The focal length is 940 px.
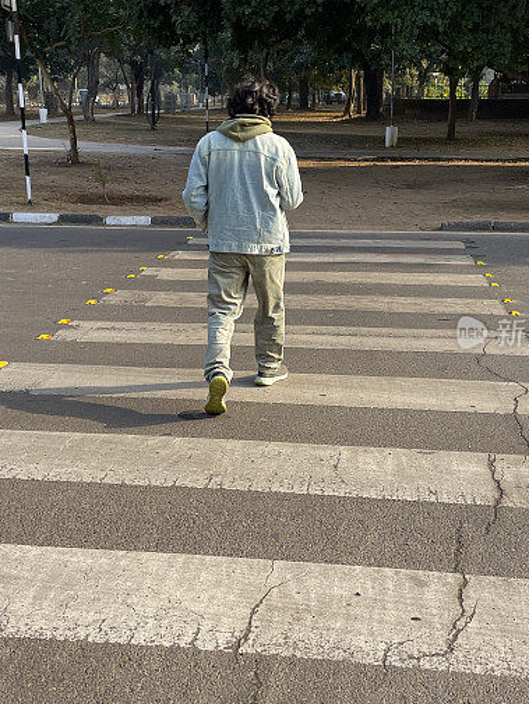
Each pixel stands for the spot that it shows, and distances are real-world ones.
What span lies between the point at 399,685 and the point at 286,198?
3171 mm

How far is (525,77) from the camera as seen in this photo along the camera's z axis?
804 inches

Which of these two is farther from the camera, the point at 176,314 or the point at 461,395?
the point at 176,314

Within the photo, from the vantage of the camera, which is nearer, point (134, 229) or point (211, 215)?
point (211, 215)

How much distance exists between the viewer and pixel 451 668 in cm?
306

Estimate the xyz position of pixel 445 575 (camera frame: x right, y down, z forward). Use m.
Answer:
(0.70, 0.87, 3.65)

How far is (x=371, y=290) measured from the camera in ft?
29.7

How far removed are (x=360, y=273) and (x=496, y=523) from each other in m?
6.05

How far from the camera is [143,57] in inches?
1889

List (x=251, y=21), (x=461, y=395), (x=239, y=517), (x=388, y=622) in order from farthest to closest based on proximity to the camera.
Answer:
(x=251, y=21) → (x=461, y=395) → (x=239, y=517) → (x=388, y=622)

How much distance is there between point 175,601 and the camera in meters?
3.46

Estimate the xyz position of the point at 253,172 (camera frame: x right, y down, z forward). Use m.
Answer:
(-0.06, -1.04, 5.38)

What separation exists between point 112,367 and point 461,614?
359 centimetres

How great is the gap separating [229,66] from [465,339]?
149ft

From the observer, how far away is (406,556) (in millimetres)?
3781

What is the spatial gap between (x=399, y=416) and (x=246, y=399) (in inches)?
37.2

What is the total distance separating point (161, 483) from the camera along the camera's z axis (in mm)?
4489

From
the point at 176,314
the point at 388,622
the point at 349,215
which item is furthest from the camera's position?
the point at 349,215

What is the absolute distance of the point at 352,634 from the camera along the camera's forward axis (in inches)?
127

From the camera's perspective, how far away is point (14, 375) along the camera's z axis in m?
6.22

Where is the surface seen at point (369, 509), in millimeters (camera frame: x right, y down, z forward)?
(469, 706, 4208)

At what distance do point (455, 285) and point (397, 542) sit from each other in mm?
5822
